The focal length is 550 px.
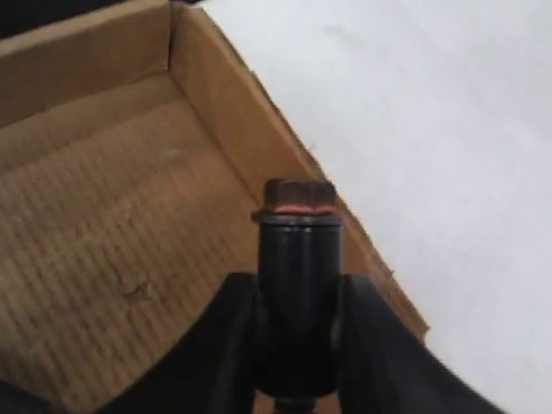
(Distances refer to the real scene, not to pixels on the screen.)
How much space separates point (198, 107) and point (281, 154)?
44mm

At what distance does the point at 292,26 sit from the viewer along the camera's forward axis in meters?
0.266

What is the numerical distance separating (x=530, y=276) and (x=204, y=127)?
166mm

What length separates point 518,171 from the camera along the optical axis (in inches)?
10.98

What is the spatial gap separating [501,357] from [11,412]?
188 millimetres

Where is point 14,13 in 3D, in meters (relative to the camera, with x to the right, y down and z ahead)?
(-0.110, -0.082, 0.230)

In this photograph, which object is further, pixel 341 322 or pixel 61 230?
pixel 61 230

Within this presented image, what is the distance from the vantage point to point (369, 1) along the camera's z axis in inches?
11.32

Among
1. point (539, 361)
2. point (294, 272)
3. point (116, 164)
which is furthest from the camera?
point (539, 361)

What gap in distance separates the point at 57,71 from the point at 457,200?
0.600ft

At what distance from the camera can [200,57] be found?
0.200 meters

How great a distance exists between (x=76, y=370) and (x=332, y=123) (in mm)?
147

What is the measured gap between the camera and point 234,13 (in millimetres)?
258

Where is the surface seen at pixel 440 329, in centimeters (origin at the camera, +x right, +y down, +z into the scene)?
(7.0, 5.1, 23.7)

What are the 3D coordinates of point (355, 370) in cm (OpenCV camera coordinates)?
(1.4, 2.7, 9.6)

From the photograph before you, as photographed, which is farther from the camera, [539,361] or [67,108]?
[539,361]

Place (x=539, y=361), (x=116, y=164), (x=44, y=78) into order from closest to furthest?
(x=44, y=78)
(x=116, y=164)
(x=539, y=361)

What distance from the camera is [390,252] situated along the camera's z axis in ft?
0.794

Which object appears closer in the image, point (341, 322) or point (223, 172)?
point (341, 322)

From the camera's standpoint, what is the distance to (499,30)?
30.9cm

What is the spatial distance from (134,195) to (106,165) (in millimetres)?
17

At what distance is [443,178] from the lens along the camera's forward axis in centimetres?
26.4

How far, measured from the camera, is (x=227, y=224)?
0.221 m
